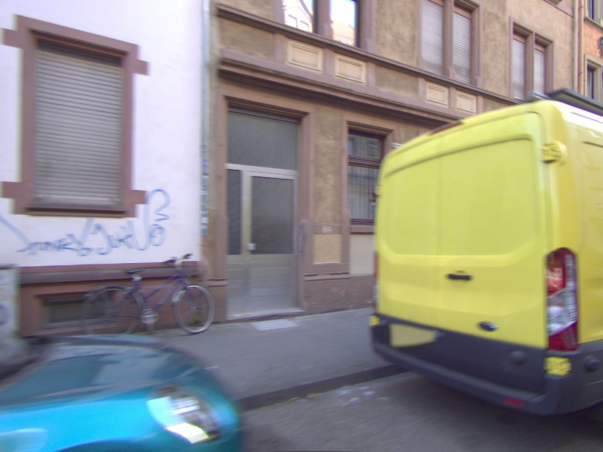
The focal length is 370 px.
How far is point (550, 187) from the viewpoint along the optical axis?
2360 mm

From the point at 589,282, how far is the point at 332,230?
4749 mm

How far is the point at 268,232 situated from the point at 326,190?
4.37ft

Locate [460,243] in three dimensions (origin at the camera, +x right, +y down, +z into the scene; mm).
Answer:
(1249, 129, 2844)

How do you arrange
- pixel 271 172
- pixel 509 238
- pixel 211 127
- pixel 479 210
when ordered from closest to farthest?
pixel 509 238 → pixel 479 210 → pixel 211 127 → pixel 271 172

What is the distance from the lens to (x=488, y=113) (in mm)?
2735

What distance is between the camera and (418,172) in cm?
329

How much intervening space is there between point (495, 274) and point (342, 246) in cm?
450

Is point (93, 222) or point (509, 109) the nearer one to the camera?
point (509, 109)

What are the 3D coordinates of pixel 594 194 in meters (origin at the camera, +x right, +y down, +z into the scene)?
(2.10, -0.22, 2.56)

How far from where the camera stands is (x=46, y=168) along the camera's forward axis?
513 cm

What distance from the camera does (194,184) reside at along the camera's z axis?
5.79 metres

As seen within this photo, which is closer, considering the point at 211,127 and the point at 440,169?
the point at 440,169

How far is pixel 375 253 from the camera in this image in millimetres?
3758

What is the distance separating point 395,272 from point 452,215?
790 millimetres

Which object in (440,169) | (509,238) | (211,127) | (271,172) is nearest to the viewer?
(509,238)

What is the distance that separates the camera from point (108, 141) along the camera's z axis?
18.0 ft

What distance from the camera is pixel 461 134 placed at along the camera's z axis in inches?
114

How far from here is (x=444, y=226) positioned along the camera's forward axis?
300 centimetres

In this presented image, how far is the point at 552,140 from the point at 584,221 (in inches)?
22.6

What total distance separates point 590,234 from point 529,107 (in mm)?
942

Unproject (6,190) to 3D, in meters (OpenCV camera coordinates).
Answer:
(-3.61, -0.41, 4.74)

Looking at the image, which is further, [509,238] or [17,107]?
[17,107]
